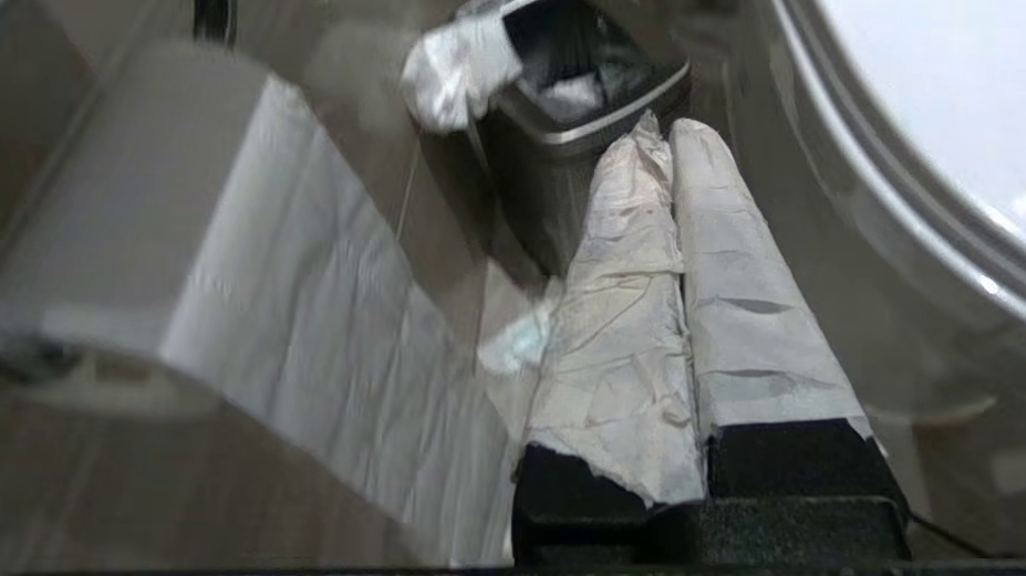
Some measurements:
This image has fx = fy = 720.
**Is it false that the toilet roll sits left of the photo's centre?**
no

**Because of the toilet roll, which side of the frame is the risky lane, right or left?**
left

